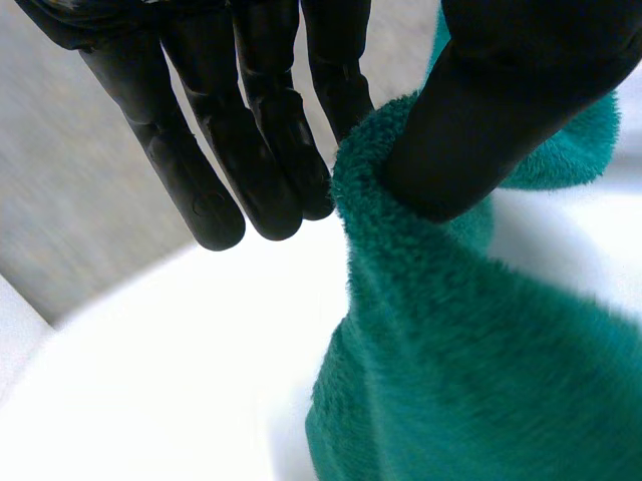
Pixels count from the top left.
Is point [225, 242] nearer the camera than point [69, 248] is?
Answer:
Yes.
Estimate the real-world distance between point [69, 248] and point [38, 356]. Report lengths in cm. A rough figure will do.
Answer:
About 19 cm.
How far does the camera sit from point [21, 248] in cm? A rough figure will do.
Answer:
About 67 cm.
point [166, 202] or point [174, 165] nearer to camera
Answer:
Point [174, 165].
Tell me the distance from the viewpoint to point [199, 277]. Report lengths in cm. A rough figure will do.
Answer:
About 59 cm.
